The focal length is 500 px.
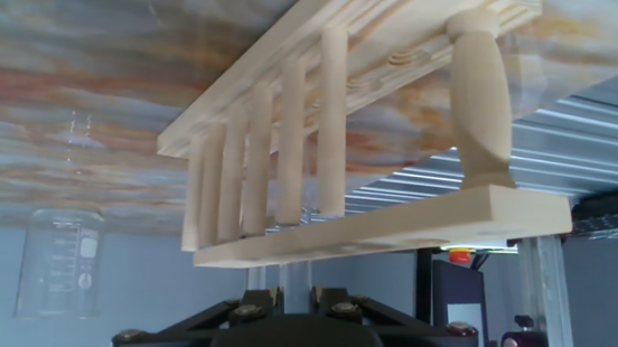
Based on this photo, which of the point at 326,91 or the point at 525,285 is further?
the point at 525,285

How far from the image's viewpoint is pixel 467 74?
0.567 ft

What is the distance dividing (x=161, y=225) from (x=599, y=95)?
59.2cm

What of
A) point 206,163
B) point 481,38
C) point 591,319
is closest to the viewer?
point 481,38

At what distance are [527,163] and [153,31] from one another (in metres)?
0.312

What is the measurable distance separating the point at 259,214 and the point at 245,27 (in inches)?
2.94

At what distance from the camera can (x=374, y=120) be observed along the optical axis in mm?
302

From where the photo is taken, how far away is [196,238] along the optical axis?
278mm

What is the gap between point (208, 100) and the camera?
254 mm

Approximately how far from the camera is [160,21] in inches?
7.66

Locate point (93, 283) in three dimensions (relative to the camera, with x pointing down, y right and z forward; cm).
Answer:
(12.9, -25.4, 60.0)

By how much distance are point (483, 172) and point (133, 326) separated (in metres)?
0.915

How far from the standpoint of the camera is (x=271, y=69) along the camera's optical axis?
0.213 metres

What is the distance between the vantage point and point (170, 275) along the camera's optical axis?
38.83 inches

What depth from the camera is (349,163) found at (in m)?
0.399

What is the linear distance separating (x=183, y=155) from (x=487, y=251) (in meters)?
0.557

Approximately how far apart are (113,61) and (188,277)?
829mm

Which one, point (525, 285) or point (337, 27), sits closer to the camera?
point (337, 27)

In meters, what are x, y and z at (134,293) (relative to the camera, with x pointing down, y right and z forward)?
(0.224, -0.325, 0.952)

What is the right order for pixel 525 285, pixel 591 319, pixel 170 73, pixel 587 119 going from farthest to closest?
pixel 591 319, pixel 525 285, pixel 587 119, pixel 170 73

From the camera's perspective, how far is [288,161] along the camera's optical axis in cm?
18.5

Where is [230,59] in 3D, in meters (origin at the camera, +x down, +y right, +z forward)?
(-0.051, -0.035, 0.226)

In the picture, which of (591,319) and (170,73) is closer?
(170,73)
